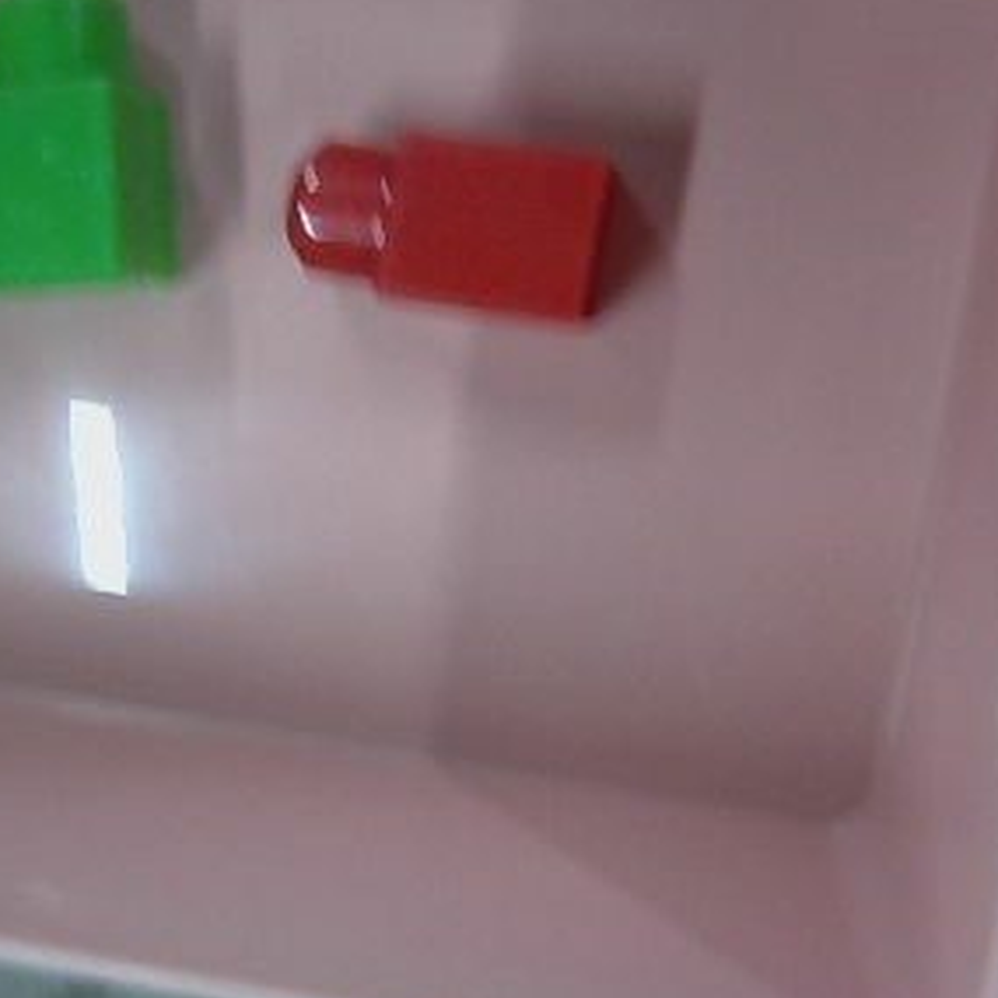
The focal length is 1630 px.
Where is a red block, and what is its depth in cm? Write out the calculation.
Pixel: (467, 222)
Edge pixels: (291, 199), (600, 240)
Size in the image = sqrt((600 - 291)**2 + (240 - 199)**2) = 312 px
Real size ~ 5.8 cm
Distance from the camera = focal length * real size / size in the image = 1630 * 5.8 / 312 = 30.3 cm
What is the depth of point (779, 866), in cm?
30.7
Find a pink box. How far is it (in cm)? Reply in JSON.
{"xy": [264, 639], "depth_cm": 34.3}
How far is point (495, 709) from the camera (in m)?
0.34
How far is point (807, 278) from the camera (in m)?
0.32
